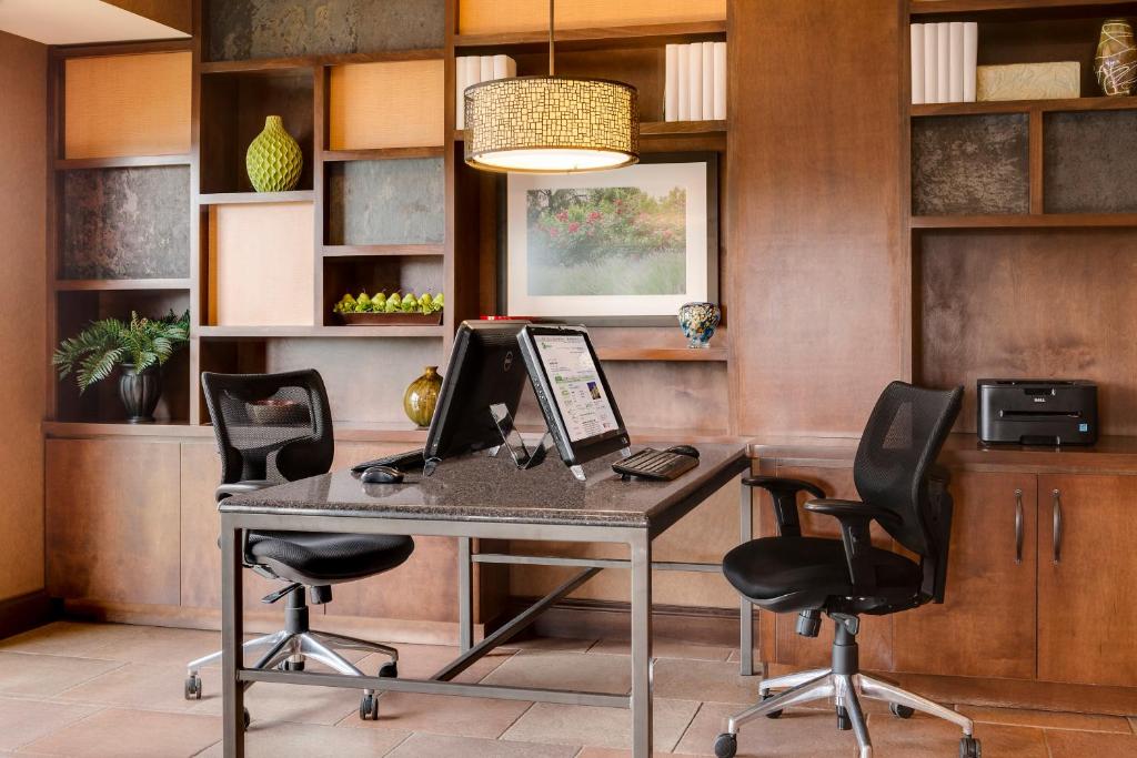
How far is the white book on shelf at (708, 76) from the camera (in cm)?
428.1
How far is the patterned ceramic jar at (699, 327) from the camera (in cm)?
439.8
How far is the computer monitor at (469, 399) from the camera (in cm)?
298.8
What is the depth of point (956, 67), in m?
3.998
